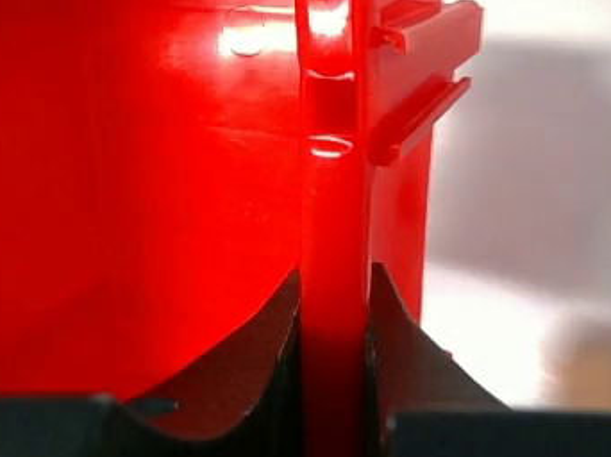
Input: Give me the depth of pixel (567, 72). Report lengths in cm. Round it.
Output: 29 cm.
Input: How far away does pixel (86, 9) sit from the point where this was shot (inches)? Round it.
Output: 7 in.
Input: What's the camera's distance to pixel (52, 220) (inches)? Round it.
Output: 8 in.
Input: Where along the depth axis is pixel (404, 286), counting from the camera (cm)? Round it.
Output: 17 cm.
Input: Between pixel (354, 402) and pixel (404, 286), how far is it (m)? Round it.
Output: 0.07 m.
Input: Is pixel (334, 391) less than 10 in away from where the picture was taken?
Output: Yes.
